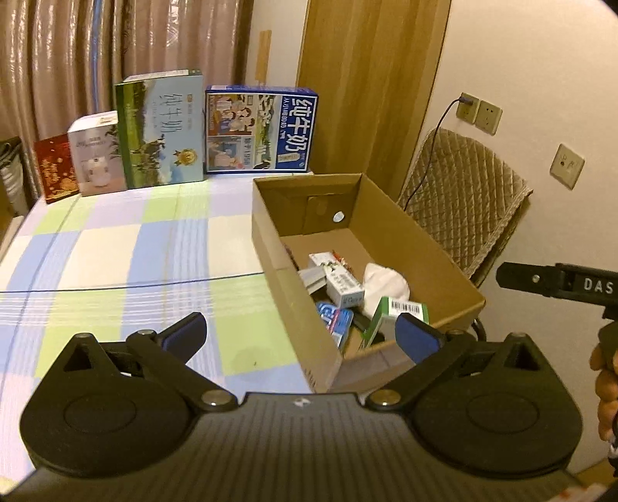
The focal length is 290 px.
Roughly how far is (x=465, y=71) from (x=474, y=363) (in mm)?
985

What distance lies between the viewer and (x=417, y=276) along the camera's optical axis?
429 mm

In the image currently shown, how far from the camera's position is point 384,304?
0.989ft

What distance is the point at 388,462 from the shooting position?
40 mm

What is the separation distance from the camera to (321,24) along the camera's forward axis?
2.009ft

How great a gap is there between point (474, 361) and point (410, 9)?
99.6cm

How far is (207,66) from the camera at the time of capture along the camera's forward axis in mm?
1254

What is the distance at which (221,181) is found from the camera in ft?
2.29

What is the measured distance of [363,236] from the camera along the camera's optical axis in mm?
565

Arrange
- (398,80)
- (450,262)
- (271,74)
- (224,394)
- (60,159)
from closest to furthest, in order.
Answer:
(224,394), (450,262), (60,159), (398,80), (271,74)

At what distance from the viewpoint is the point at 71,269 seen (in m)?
0.41

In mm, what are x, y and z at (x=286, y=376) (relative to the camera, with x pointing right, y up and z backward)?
(-20, -168, -342)

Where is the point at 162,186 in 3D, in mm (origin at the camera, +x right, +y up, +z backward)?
(-348, 145, -651)

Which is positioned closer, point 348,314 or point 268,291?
point 348,314

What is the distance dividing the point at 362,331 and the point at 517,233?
1.990ft

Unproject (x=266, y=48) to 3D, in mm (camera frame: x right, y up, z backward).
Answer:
(-137, 750, -916)

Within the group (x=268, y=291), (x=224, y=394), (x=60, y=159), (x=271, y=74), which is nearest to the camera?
(x=224, y=394)

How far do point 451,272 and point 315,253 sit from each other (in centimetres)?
22.7

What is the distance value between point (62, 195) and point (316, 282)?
0.68 m

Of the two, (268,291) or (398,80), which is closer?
(268,291)

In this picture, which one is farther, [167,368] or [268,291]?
[268,291]

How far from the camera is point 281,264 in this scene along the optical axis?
0.35 metres

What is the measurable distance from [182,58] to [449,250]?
57.88 inches
